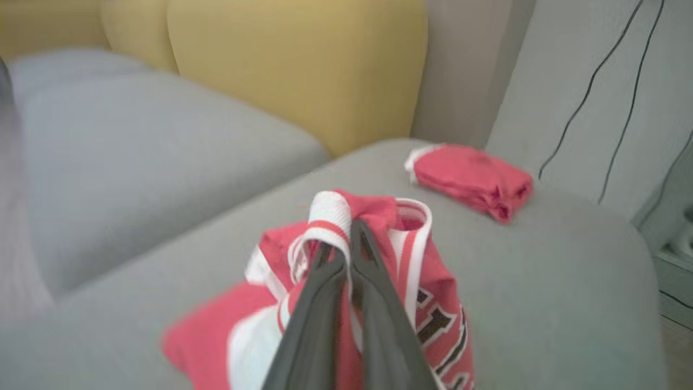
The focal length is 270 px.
how far away is the red garment located at [453, 168] from the camera in this shot
I need it in m. 0.398
longest dimension the red garment located at [453, 168]
I need it in m. 0.182
